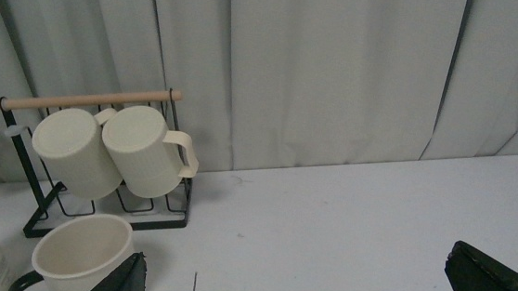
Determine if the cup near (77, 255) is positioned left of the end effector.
yes
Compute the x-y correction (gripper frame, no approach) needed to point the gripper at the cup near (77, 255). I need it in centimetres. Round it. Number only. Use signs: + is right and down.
(-20, 21)
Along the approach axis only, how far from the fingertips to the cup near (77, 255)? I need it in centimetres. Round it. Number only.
23
